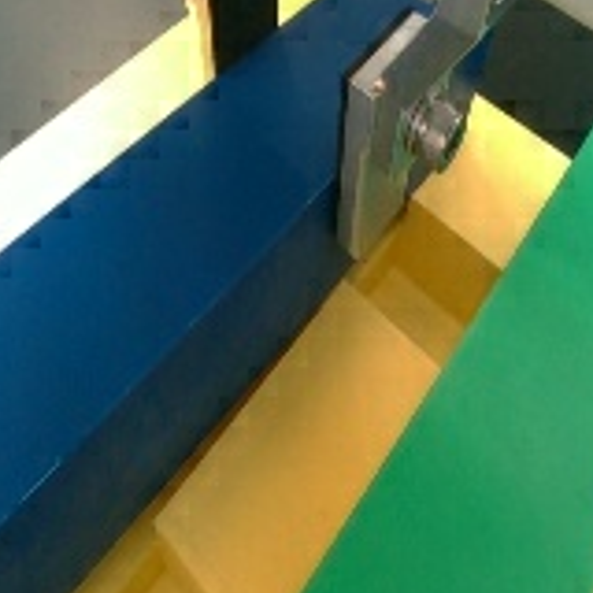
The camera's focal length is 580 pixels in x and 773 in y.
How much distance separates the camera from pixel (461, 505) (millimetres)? 106 mm.
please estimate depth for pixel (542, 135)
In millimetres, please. 262 mm.
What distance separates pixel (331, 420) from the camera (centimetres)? 14.1 cm.
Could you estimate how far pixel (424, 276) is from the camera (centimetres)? 18.9 cm.
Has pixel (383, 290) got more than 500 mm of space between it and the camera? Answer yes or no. No.
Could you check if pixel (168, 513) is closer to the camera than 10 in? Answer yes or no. Yes.
